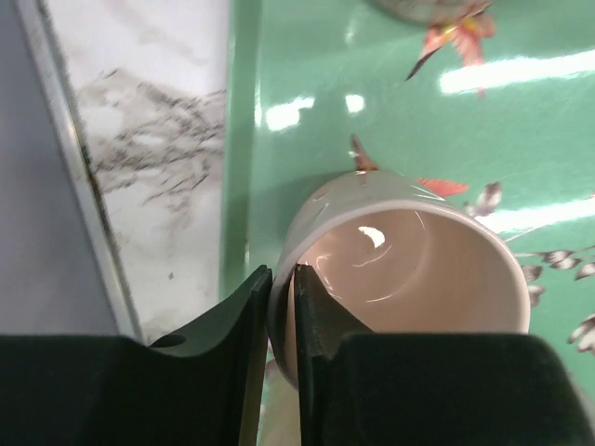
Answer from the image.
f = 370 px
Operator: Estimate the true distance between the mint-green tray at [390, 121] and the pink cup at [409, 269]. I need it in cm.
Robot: 7.8 cm
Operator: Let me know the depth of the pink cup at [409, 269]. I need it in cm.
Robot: 19.2 cm
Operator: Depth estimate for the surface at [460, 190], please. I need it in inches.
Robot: 7.7 in
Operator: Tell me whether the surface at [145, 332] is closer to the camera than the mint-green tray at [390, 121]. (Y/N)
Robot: N
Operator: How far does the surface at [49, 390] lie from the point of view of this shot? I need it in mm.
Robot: 31 mm
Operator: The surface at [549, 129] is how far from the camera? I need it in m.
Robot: 0.186 m
